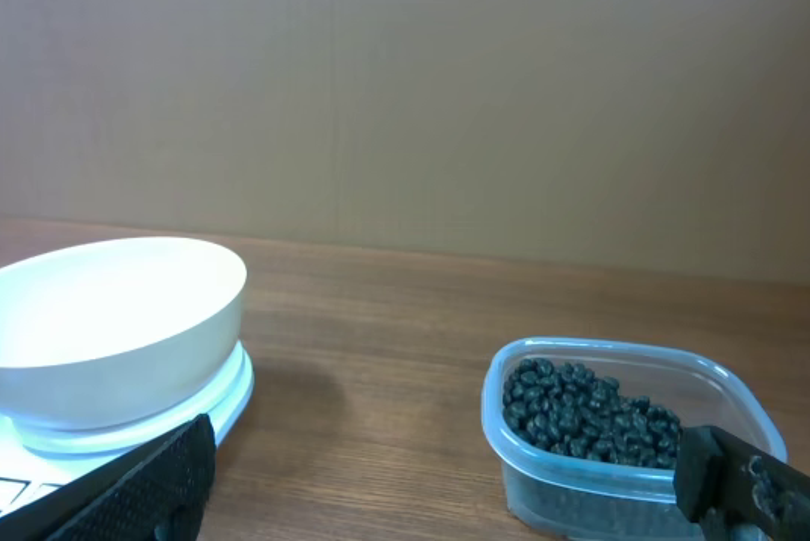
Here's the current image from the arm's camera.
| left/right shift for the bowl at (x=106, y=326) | Left by 0.262 m. |
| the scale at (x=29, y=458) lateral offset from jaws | Left by 0.248 m. |
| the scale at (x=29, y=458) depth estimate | 0.283 m. |
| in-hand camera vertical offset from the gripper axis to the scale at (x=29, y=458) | Down by 0.148 m. |
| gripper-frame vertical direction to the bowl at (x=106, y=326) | Down. |
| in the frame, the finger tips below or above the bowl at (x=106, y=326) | Below. |
